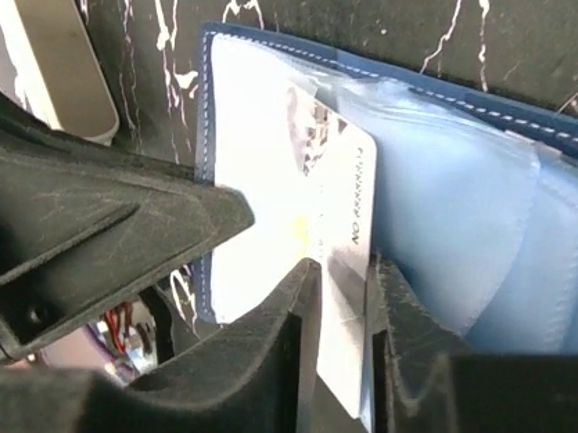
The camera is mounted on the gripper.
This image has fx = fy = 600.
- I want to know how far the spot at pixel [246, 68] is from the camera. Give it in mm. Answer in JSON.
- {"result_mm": 169}
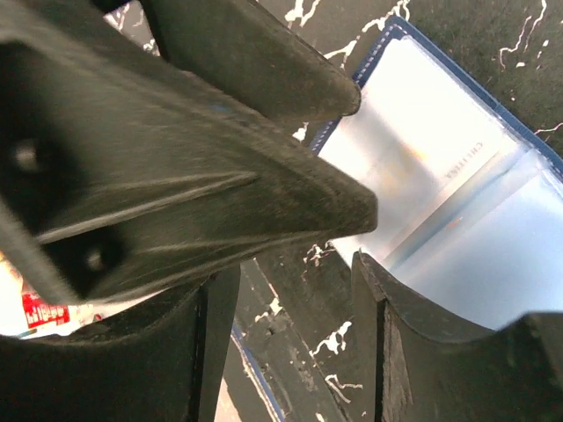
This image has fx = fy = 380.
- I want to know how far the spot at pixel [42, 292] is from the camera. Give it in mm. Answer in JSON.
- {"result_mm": 91}
